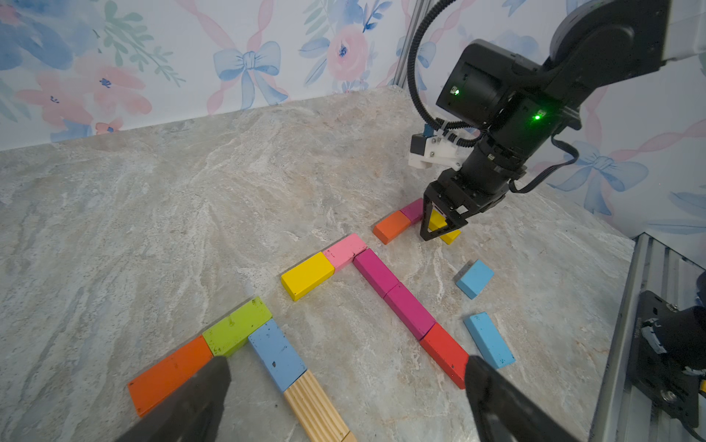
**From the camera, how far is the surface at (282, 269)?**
I'd say 31.4 centimetres.

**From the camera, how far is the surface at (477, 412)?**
I'd say 8.5 centimetres.

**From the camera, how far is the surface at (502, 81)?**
I'd say 25.0 centimetres.

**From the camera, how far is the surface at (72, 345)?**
I'd say 22.7 centimetres.

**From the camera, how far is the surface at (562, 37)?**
I'd say 21.7 centimetres.

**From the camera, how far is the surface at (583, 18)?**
I'd say 20.1 centimetres.

